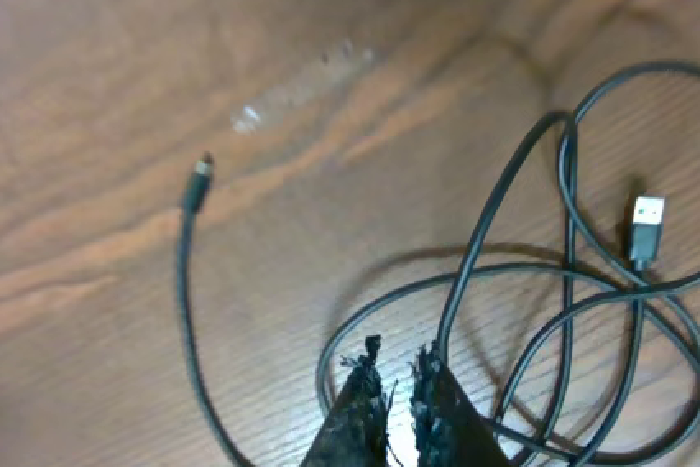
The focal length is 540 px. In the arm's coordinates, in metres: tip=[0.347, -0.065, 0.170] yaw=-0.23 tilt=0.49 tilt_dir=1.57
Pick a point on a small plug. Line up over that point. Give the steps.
Small plug: at (648, 208)
Going straight down, the gripper lands at: (426, 306)
Offset right in the picture ≈ 0.103 m
Offset up in the picture ≈ 0.048 m
Picture right, in the arm's axes = (cos(yaw), sin(yaw)) = (cos(-0.23), sin(-0.23)) = (0.974, -0.228)
Picture up, in the arm's axes = (-sin(yaw), cos(yaw)) = (0.228, 0.974)
Move = offset right × picture right + offset up × picture up = 0.103 × (0.974, -0.228) + 0.048 × (0.228, 0.974) = (0.111, 0.023) m
New position = tip + move = (0.347, -0.065) + (0.111, 0.023) = (0.458, -0.042) m
Distance to move = √(0.111² + 0.023²) = 0.113 m
Lined up before the move (within 0.02 m)? 0.113 ≥ 0.02, so no
